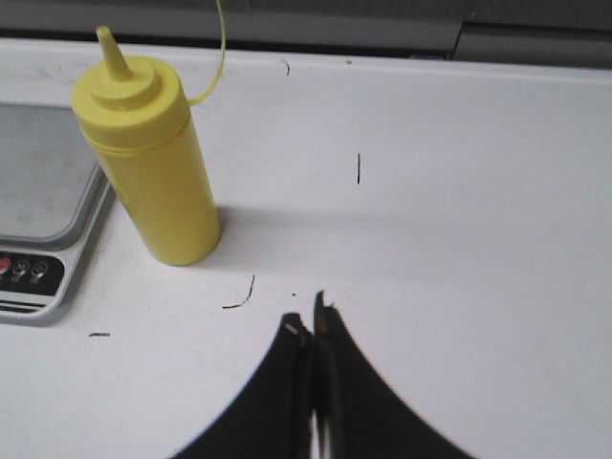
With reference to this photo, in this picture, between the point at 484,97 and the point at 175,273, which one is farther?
the point at 484,97

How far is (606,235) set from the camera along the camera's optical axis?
41.3 centimetres

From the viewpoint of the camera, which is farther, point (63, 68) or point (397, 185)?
point (63, 68)

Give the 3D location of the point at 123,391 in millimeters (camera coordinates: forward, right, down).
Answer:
(334, -126, 122)

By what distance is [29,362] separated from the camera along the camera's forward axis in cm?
34.3

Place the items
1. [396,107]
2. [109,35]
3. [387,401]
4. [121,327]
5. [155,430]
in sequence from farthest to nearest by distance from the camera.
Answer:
[396,107] → [121,327] → [155,430] → [109,35] → [387,401]

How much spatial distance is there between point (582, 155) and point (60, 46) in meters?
0.574

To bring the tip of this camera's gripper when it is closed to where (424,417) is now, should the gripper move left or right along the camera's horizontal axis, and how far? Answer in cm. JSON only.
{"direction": "right", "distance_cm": 8.0}

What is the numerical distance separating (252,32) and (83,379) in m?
0.391

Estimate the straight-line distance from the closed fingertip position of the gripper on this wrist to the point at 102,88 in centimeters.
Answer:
20.4

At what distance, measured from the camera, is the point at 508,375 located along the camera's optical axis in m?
0.343

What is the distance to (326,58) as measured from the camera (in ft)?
1.782

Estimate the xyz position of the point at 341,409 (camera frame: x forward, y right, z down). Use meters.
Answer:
(0.072, 0.006, 0.029)

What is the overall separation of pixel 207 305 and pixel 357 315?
0.118 m

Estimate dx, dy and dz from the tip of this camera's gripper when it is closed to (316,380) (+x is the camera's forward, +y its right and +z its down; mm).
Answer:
(-24, 0, 0)

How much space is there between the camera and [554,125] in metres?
0.487

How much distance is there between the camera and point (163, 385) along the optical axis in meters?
0.337

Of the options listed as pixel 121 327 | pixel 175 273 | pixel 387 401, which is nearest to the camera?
pixel 387 401

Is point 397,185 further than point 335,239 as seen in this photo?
Yes

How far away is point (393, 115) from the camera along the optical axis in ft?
1.620

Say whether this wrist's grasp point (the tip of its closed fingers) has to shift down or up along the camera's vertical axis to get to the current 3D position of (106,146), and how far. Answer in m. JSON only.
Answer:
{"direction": "up", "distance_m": 0.072}

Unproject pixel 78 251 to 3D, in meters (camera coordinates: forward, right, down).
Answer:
(0.372, -0.176, 0.026)

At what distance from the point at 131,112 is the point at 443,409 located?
0.279 m

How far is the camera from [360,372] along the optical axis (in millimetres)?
83

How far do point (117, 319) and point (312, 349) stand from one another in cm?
31.1

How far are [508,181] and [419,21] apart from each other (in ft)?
0.655

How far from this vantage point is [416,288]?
0.383m
